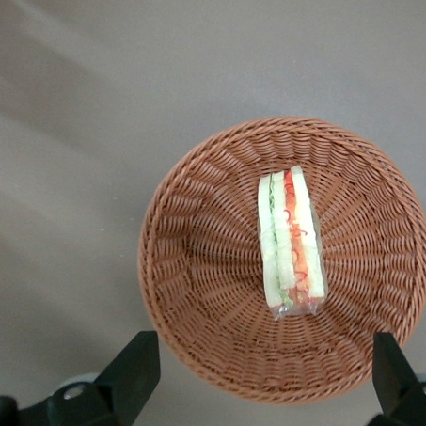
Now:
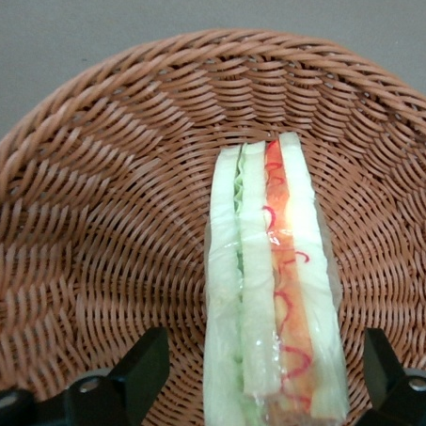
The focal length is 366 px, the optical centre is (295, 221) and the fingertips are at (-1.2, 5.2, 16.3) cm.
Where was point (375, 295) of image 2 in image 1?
[356, 251]
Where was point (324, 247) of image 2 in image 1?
[314, 227]
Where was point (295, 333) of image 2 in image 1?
[300, 265]
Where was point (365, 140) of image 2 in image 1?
[340, 163]
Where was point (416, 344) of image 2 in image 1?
[384, 279]
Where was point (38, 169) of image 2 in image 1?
[172, 201]
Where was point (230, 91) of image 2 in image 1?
[262, 147]
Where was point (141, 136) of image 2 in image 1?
[217, 175]
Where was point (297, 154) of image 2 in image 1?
[301, 179]
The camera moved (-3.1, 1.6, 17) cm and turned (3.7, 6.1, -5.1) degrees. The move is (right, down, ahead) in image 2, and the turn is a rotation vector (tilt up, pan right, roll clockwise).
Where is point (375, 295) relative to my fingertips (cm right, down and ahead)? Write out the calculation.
Same point in image 1: (356, 251)
Lens distortion: small
Corrected for the turn = (356, 251) rotated by (-3.7, -6.1, 5.1) degrees = (313, 278)
Shift in x = 313 − 375 = -62 px
Pixels from centre = 313 − 295 = 18 px
Depth = (focal length × move right − pixels from centre × move ahead) ÷ shift = (366 × (-3.1) − 18 × 17) ÷ (-62) = (-1134.6 − 306) ÷ (-62) = -1440.6 ÷ (-62) = 23.2 cm
Right of the camera = (x − centre x) × depth ÷ focal length = (375 − 295) × 23.2 ÷ 366 = 5.1 cm
Down from the camera = (y − centre y) × depth ÷ focal length = (295 − 221) × 23.2 ÷ 366 = 4.7 cm
Offset = (right, down, depth) − fingertips = (5.1, 4.7, 23.2) − (-1.2, 5.2, 16.3) = (6.3, -0.5, 6.9) cm
If I closed now, would that point be between the fingertips? no
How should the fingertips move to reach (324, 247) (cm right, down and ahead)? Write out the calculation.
Same point in image 1: (314, 227)
Lens distortion: small
Corrected for the turn = (314, 227) rotated by (-3.7, -6.1, 5.1) degrees = (273, 251)
Shift in x = 273 − 324 = -51 px
Pixels from centre = 273 − 295 = -22 px
Depth = (focal length × move right − pixels from centre × move ahead) ÷ shift = (366 × (-3.1) − (-22) × 17) ÷ (-51) = (-1134.6 − (-374)) ÷ (-51) = -760.6 ÷ (-51) = 14.9 cm
Right of the camera = (x − centre x) × depth ÷ focal length = (324 − 295) × 14.9 ÷ 366 = 1.2 cm
Down from the camera = (y − centre y) × depth ÷ focal length = (247 − 221) × 14.9 ÷ 366 = 1.1 cm
Offset = (right, down, depth) − fingertips = (1.2, 1.1, 14.9) − (-1.2, 5.2, 16.3) = (2.4, -4.1, -1.4) cm
If I closed now, would that point be between the fingertips? no
